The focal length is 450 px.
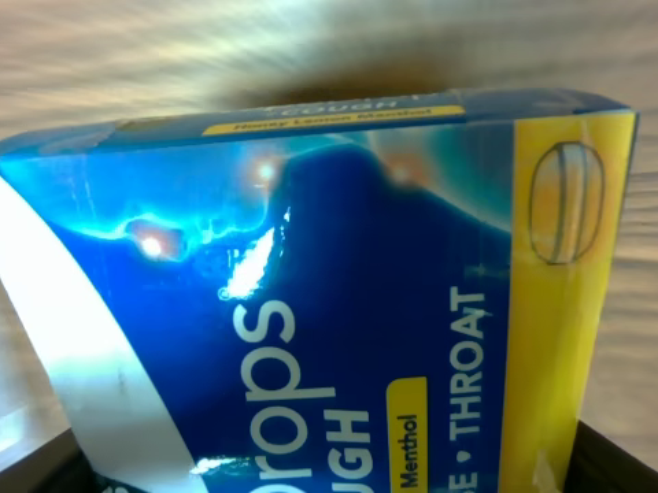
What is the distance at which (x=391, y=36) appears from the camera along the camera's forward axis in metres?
0.11

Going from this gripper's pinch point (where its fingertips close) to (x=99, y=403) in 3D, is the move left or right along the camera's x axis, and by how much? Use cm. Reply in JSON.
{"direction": "left", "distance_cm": 3.3}

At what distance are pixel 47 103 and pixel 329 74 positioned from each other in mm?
81

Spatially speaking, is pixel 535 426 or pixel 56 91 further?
pixel 56 91

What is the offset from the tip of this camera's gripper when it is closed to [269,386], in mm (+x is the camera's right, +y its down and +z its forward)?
(-8, -16, -35)

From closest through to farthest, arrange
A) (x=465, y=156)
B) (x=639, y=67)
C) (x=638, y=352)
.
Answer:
(x=465, y=156) < (x=639, y=67) < (x=638, y=352)

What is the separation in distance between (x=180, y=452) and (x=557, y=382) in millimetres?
54

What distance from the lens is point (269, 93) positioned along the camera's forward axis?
0.12 m

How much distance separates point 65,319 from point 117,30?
0.291 ft

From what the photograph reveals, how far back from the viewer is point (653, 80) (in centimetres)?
10.9

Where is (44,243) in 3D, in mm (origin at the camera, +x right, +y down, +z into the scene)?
(-37, 0, 57)

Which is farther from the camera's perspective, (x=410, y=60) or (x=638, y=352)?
(x=638, y=352)

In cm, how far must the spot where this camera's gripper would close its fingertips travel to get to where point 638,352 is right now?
10.8

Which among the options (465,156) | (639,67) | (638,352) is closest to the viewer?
(465,156)

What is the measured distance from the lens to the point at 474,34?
0.11 metres

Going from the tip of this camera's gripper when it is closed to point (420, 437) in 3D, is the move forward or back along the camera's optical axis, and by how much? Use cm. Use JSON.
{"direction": "back", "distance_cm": 3.4}

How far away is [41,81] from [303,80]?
0.241 ft

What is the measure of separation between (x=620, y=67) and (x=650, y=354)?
0.09 metres

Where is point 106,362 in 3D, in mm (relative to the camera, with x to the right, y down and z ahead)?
(-31, 16, 61)

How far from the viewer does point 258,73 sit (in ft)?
0.38

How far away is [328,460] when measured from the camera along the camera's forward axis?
63 mm

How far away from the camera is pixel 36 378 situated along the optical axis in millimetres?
168

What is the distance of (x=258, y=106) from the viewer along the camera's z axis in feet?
0.39

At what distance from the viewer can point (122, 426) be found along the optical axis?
0.07 meters

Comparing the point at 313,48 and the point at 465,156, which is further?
the point at 313,48

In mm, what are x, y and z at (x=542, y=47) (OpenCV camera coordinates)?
(52, -49, 108)

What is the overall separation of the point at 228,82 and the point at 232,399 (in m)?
0.09
